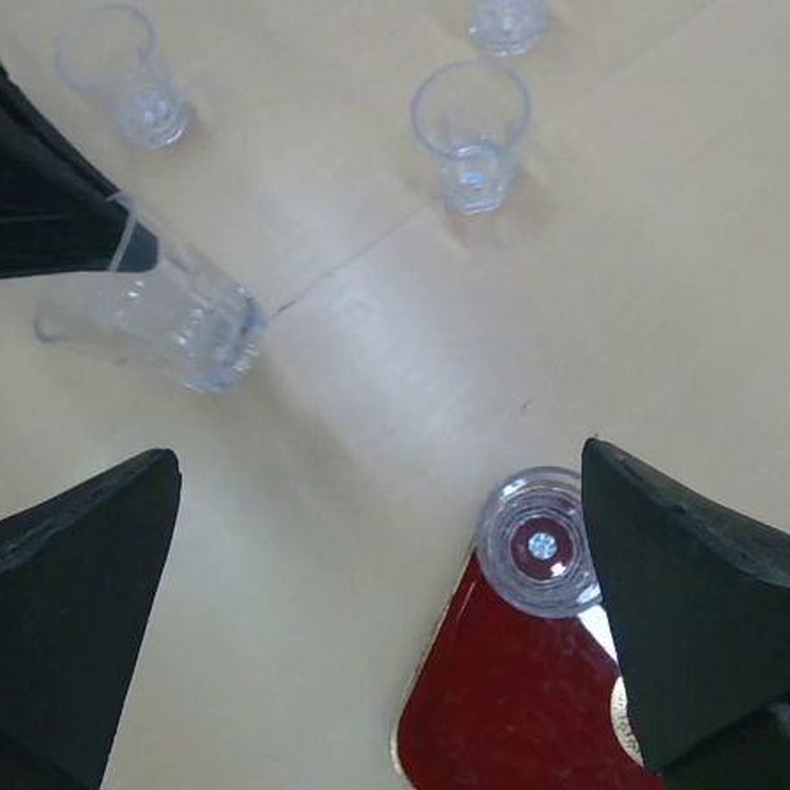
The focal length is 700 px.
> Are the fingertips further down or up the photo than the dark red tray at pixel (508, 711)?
Up.
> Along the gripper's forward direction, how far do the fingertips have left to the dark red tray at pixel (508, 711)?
1.1 centimetres.
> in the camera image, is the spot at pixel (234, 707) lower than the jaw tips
Yes.
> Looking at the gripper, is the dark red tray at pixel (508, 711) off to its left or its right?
Right.
